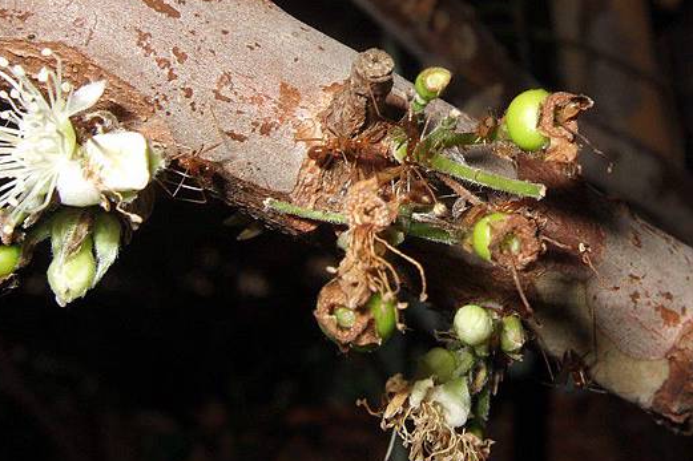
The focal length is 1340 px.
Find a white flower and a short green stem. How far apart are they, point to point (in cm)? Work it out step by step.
White flower: at (25, 150), depth ≈ 13.6 cm
Short green stem: at (342, 219), depth ≈ 12.7 cm
Offset in the image plane ≈ 3.3 cm
Depth offset = 13.6 − 12.7 = 0.9 cm
Distance = √(offset in the image plane² + depth offset²) = √(3.3² + 0.9²) = 3.4 cm
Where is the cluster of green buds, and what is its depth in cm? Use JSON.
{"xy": [68, 251], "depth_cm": 13.4}
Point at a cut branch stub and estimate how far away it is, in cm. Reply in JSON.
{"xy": [359, 93], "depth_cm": 12.4}
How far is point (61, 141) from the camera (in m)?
0.13
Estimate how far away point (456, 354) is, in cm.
14.7
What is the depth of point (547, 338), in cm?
15.0
